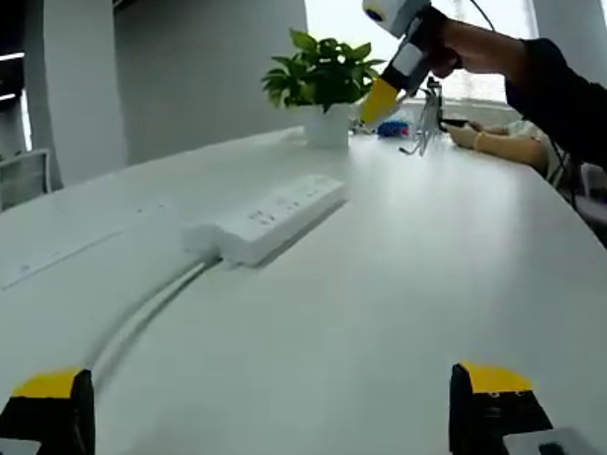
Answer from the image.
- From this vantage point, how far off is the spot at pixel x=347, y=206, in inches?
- Approx. 15.6in
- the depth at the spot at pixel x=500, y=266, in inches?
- Approx. 9.3in
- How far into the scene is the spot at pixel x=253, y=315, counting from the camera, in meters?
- Approx. 0.201m
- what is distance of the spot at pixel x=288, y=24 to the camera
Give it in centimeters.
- Approx. 216.8cm
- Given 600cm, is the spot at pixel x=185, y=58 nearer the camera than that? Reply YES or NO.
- YES
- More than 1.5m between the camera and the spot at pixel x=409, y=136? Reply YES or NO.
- NO
